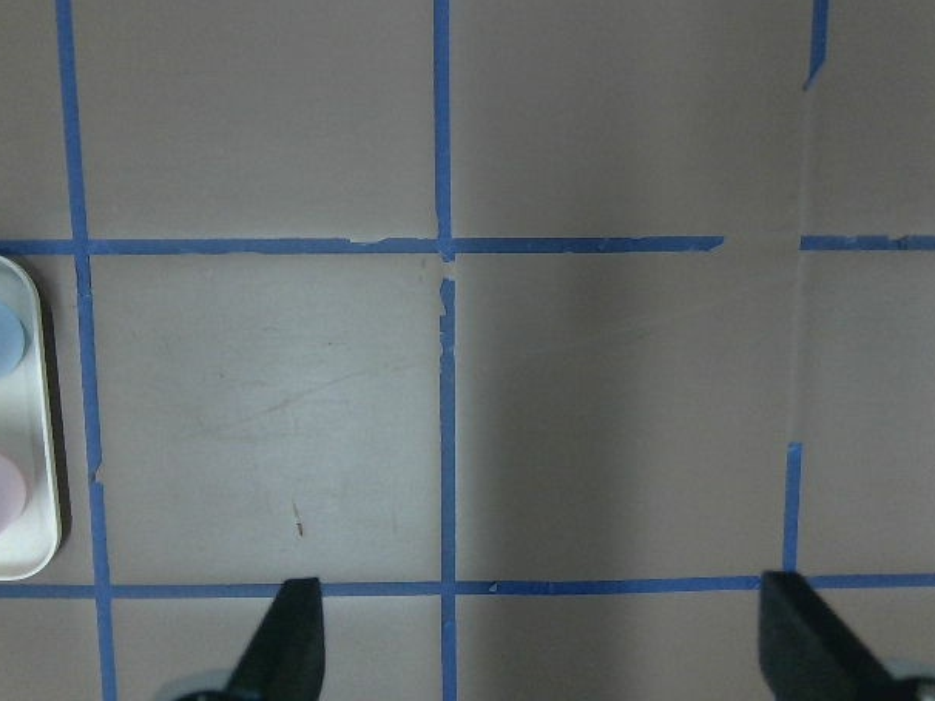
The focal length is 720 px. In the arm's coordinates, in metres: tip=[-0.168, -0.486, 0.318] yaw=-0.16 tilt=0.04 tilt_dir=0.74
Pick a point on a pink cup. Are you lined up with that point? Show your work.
Pink cup: at (5, 488)
Going straight down, the gripper lands at: (490, 380)
Gap right in the picture ≈ -0.314 m
Gap up in the picture ≈ -0.060 m
Picture right, in the arm's axes = (cos(yaw), sin(yaw)) = (cos(-0.16), sin(-0.16)) = (0.987, -0.159)
Picture up, in the arm's axes = (-sin(yaw), cos(yaw)) = (0.159, 0.987)
Move = gap right × picture right + gap up × picture up = -0.314 × (0.987, -0.159) + (-0.060) × (0.159, 0.987) = (-0.319, -0.009) m
Target = tip + move = (-0.168, -0.486) + (-0.319, -0.009) = (-0.487, -0.495) m
Distance to move = √((-0.319)² + (-0.009)²) = 0.319 m
Lined up (within 0.02 m)? 0.319 ≥ 0.02, so no
